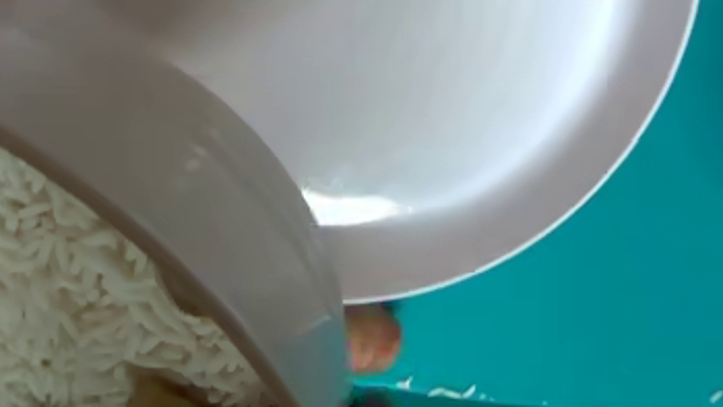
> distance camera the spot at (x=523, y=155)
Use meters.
The spot at (x=523, y=155) sits about 0.199 meters away.
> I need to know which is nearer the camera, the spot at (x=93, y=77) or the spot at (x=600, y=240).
the spot at (x=93, y=77)
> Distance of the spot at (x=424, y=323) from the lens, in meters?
The depth is 0.241 meters.
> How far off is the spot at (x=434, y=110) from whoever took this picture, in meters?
It's 0.197 meters away.
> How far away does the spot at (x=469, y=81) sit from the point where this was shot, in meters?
The depth is 0.193 meters.
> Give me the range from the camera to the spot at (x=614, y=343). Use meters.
0.246 meters, roughly.
